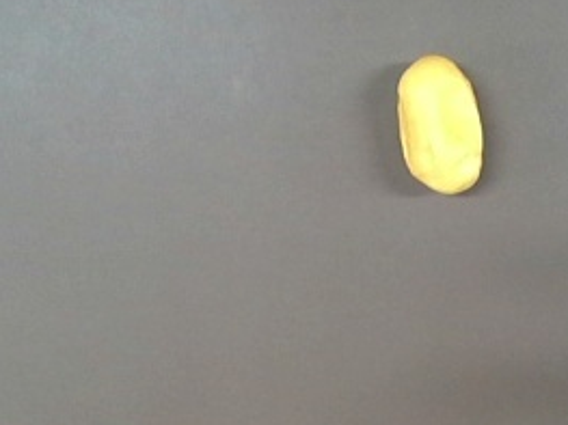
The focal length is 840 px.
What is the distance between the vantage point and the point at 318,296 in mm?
621

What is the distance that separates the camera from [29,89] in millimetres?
629

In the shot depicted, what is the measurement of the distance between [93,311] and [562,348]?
35.4cm

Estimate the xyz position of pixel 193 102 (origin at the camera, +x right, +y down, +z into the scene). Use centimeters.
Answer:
(-6.3, -7.6, 61.8)

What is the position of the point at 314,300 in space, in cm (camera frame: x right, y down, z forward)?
(2.3, 6.7, 62.2)

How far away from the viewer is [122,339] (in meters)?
0.641

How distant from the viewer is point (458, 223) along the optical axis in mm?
606

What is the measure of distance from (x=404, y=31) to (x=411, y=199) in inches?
4.60

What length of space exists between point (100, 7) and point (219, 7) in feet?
0.274

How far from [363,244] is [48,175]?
0.775 feet

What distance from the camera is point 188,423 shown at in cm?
64.2

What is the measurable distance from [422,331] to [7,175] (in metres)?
0.326

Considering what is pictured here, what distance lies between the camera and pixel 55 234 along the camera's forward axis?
63.8 cm

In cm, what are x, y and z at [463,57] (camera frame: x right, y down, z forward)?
(12.6, -10.7, 59.6)

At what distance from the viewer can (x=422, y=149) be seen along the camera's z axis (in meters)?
0.553

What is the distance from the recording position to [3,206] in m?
0.640

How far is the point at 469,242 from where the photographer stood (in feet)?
1.990

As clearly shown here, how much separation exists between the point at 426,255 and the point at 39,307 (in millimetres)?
294
